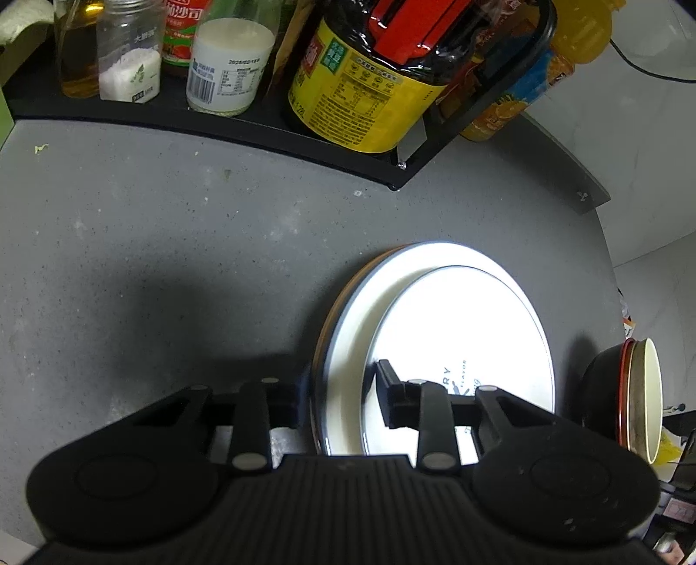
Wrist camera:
Tell me the distance from the viewpoint to the rack @ x=217, y=126. Roughly is fine.
Answer: approx. 193 mm
Compute the depth of the wider plate @ x=361, y=313 in camera coordinates. Roughly is fine.
Answer: approx. 165 mm
Depth of the point at x=217, y=128 from the viewer? Roughly is fine.
Answer: approx. 194 mm
What's the depth of the point at x=193, y=489 in this frame? Roughly is fine.
Answer: approx. 48 mm
I need the actual distance from the wider plate @ x=361, y=313 to the rack @ x=217, y=126, not the on-screen one. Roughly is fine.
Answer: approx. 161 mm
How far does the camera sit from the point at x=434, y=353? Roughly is fine.
Answer: approx. 202 mm
Would you say the point at x=503, y=173 lies more than 150 mm from where the camera is?
Answer: yes
What's the depth to the point at x=329, y=305? Roughly is fine.
Answer: approx. 210 mm
